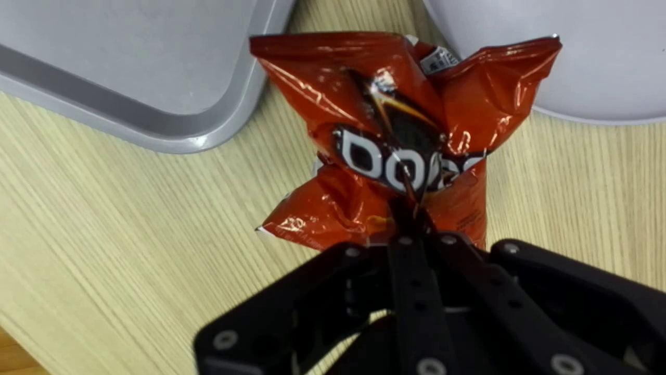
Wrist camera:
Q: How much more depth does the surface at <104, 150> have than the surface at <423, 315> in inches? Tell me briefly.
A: About 7 inches further away.
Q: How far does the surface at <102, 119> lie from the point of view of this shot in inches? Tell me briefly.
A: 9 inches or so.
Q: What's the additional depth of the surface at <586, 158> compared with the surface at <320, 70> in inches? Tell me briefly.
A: The surface at <586, 158> is farther by 4 inches.
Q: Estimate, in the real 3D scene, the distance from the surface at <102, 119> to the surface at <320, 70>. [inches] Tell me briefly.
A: Just about 6 inches.
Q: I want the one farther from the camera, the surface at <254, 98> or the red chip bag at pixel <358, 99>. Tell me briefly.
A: The surface at <254, 98> sits farther back.
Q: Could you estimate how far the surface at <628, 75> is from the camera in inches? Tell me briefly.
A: 8 inches.
